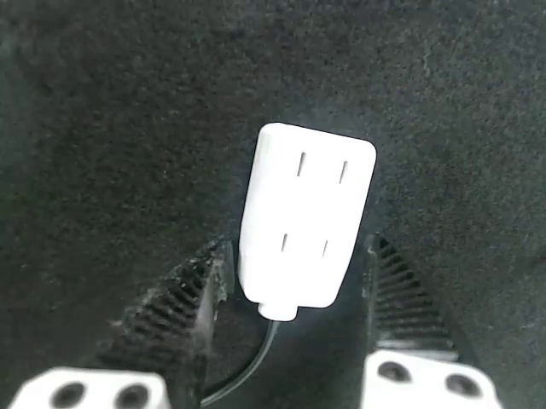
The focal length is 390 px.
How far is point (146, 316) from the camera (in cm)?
9.1
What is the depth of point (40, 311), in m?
0.120
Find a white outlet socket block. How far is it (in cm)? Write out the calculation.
Location: (303, 213)
Edges: (280, 320), (320, 131)
Size in pixels = √((320 − 280)² + (320 − 131)²) = 193 px
True size ≈ 5.5 cm
Depth = focal length × true size / size in pixels = 390 × 5.5 / 193 = 11.1 cm
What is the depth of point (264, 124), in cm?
11.8
